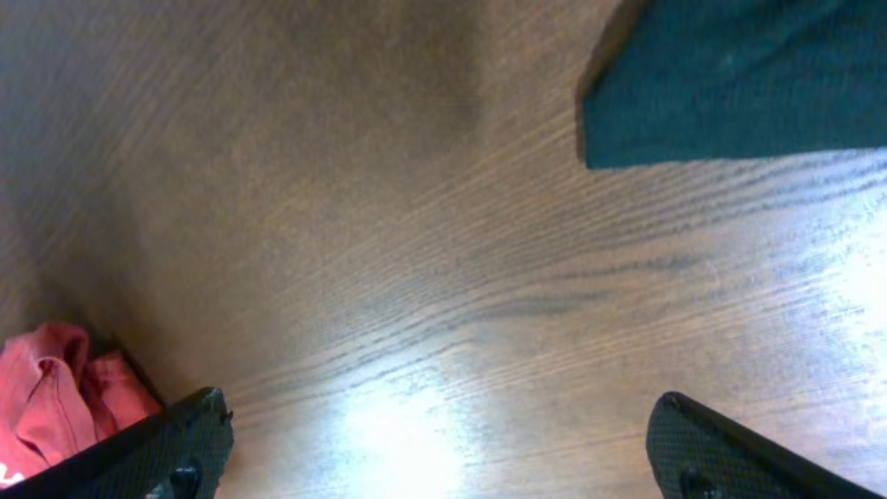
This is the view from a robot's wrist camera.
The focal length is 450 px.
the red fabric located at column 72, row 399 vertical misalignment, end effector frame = Down 0.142m.
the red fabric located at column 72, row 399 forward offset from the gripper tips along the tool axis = 0.152m.
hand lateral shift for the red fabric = Left 0.242m.
